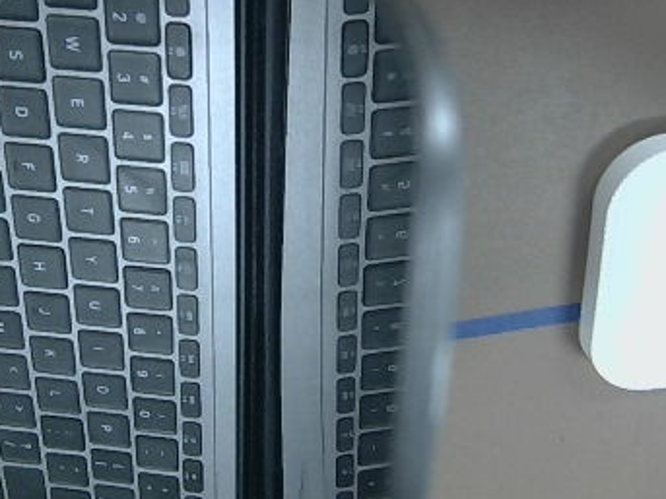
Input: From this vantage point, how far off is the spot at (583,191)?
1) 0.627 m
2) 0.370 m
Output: 2) 0.370 m
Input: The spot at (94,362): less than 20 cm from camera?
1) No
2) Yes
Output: 1) No
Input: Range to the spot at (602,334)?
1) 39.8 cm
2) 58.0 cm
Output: 1) 39.8 cm
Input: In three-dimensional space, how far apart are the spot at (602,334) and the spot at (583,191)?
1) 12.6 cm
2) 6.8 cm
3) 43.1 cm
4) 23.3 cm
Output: 2) 6.8 cm
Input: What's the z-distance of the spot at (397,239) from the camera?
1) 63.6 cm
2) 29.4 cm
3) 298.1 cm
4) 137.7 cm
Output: 2) 29.4 cm
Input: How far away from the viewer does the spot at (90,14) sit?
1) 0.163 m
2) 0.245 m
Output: 2) 0.245 m
